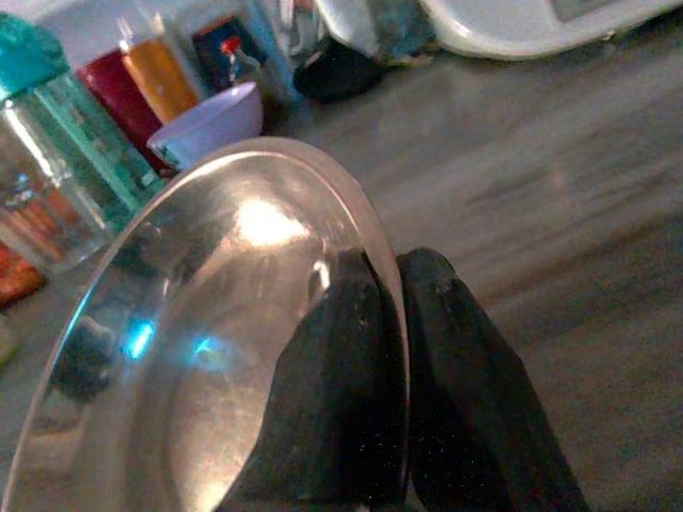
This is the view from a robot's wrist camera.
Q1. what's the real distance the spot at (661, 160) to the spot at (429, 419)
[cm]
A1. About 19 centimetres

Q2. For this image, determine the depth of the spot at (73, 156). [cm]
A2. About 37 centimetres

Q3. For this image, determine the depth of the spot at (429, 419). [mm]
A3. About 63 millimetres

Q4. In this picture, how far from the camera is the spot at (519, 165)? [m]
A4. About 0.23 metres

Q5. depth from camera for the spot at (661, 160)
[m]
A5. About 0.19 metres

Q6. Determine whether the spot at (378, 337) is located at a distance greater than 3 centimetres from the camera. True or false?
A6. True

